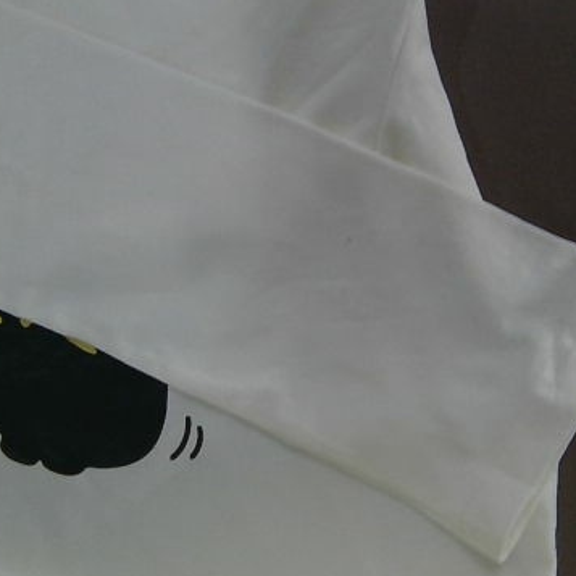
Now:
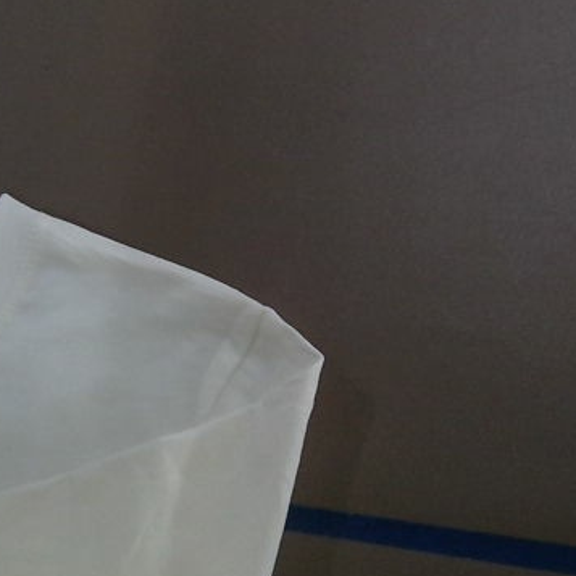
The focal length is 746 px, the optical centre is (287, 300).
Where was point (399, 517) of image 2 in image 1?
out of view
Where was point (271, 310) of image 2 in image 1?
out of view
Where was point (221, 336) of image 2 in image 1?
out of view
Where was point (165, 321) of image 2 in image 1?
out of view
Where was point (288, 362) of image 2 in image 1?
out of view
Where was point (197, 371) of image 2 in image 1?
out of view
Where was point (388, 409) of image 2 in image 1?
out of view
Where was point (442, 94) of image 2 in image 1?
out of view
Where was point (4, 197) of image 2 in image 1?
out of view
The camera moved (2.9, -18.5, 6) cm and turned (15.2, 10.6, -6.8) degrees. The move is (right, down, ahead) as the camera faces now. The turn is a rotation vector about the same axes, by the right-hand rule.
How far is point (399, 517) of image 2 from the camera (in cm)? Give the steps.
Match in image 1: out of view, so can't triangulate
Depth by eye ≈ 28.1 cm
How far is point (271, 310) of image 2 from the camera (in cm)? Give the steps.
Match in image 1: out of view, so can't triangulate
Depth by eye ≈ 30.9 cm
